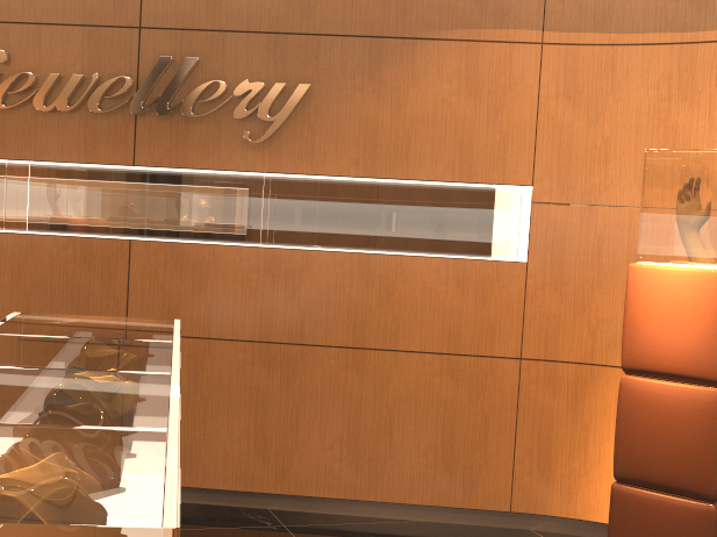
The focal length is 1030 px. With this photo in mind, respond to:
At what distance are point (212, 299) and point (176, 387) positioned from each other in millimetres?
3328

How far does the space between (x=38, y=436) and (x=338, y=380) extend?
12.9 feet

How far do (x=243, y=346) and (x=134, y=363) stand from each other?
3.00 meters

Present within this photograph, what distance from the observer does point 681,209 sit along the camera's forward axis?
452cm

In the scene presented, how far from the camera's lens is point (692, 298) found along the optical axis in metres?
4.46

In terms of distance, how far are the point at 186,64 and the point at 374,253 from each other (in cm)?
143

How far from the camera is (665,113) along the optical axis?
211 inches

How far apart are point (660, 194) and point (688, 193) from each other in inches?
4.7

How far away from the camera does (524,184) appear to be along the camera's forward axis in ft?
18.1

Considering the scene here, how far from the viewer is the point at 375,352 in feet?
18.3

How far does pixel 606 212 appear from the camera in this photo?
5481mm

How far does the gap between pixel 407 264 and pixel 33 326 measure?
2659 millimetres

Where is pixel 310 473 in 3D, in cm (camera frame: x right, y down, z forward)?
(-26, 112, 561)

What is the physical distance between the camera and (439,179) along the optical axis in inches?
218

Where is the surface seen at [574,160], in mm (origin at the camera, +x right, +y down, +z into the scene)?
(1128, -563, 5506)

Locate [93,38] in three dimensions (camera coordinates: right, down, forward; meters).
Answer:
(-1.44, -1.25, 5.52)

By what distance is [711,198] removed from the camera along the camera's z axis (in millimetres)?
4443

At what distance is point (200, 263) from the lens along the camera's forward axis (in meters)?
5.57
